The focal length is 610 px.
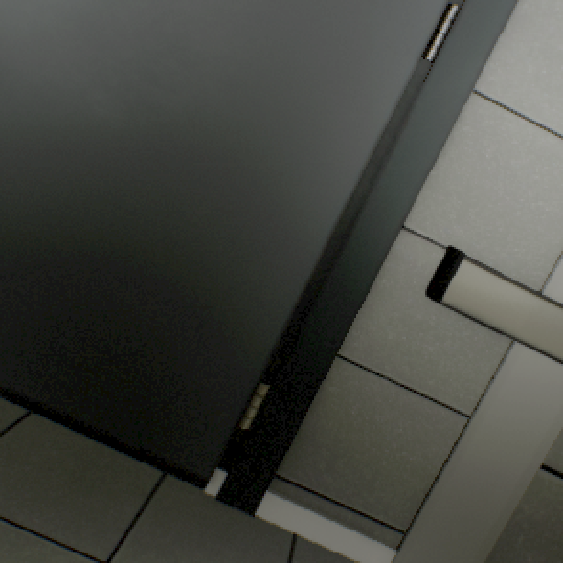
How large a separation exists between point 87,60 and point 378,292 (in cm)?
117

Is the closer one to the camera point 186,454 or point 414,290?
point 414,290

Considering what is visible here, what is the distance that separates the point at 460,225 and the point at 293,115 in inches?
25.3

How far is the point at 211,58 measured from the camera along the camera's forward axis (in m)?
1.94

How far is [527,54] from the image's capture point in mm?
1800

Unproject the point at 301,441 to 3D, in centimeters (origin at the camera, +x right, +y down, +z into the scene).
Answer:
(9, 55, 218)

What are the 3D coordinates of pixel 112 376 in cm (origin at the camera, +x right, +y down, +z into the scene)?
(-55, 31, 220)

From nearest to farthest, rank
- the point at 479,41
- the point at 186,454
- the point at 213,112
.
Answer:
the point at 479,41 < the point at 213,112 < the point at 186,454

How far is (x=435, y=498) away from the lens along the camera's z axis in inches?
83.5

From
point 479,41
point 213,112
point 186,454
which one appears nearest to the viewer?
point 479,41

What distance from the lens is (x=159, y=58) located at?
196cm

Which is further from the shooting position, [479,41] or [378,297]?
[378,297]

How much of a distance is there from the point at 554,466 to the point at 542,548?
0.32 metres

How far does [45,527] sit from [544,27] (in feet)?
6.75

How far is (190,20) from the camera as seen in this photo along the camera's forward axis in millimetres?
1924

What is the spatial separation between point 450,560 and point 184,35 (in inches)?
78.1

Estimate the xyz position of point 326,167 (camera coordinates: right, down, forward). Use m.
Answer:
(0.15, -0.37, 1.95)

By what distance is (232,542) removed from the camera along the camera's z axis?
81.1 inches

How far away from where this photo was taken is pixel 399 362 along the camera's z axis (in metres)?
2.07

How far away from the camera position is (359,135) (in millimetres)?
1914

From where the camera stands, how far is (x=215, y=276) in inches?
81.8

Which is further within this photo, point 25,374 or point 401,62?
point 25,374

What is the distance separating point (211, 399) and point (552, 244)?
49.6 inches
